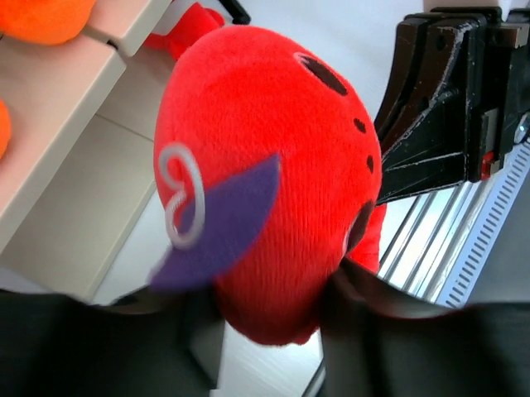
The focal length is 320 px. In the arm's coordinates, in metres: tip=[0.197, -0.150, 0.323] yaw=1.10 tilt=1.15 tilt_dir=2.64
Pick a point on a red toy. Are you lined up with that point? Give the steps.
Red toy: at (267, 152)
Where the gripper would land if lowered straight down: (271, 240)
Gap right in the picture ≈ -0.004 m
Gap up in the picture ≈ 0.016 m
Picture right, in the arm's axes = (cos(yaw), sin(yaw)) = (cos(1.10), sin(1.10)) = (0.454, 0.891)
Picture up, in the arm's axes = (-sin(yaw), cos(yaw)) = (-0.891, 0.454)
Move = gap right × picture right + gap up × picture up = -0.004 × (0.454, 0.891) + 0.016 × (-0.891, 0.454) = (-0.016, 0.004) m
Goal = tip + move = (0.197, -0.150) + (-0.016, 0.004) = (0.181, -0.146) m
Distance to move = √((-0.016)² + 0.004²) = 0.016 m
Lined up (within 0.02 m)? 0.016 < 0.02, so yes
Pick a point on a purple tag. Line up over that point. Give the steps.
Purple tag: at (240, 203)
Where the gripper would land if lowered straight down: (271, 240)
Gap right in the picture ≈ -0.011 m
Gap up in the picture ≈ 0.002 m
Picture right, in the arm's axes = (cos(yaw), sin(yaw)) = (cos(1.10), sin(1.10)) = (0.454, 0.891)
Picture up, in the arm's axes = (-sin(yaw), cos(yaw)) = (-0.891, 0.454)
Move = gap right × picture right + gap up × picture up = -0.011 × (0.454, 0.891) + 0.002 × (-0.891, 0.454) = (-0.007, -0.009) m
Goal = tip + move = (0.197, -0.150) + (-0.007, -0.009) = (0.190, -0.159) m
Distance to move = √((-0.007)² + (-0.009)²) = 0.011 m
Already lined up (within 0.02 m)? 0.011 < 0.02, so yes
